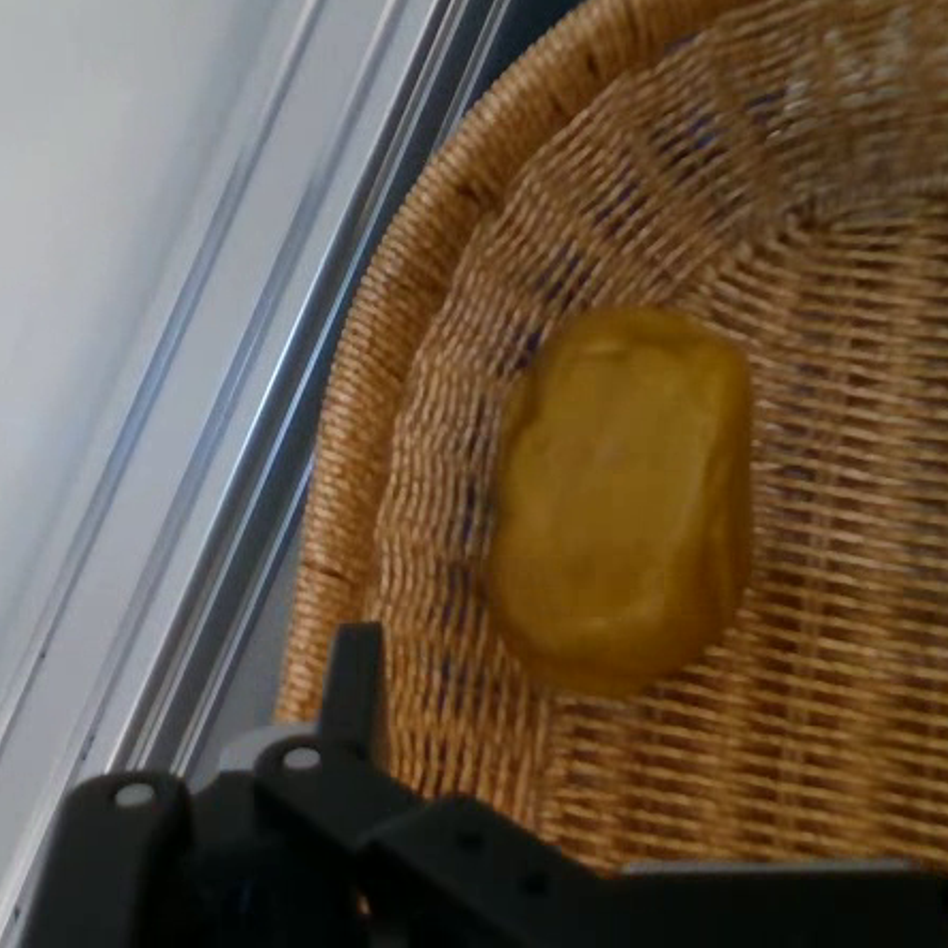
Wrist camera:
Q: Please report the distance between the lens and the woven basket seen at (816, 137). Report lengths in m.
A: 0.335
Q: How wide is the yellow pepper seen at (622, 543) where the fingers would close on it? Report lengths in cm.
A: 5.8
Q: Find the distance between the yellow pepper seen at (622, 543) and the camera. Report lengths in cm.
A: 29.2
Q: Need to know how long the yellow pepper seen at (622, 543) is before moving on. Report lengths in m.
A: 0.091
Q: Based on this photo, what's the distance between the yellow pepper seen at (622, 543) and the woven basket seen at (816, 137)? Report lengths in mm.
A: 123
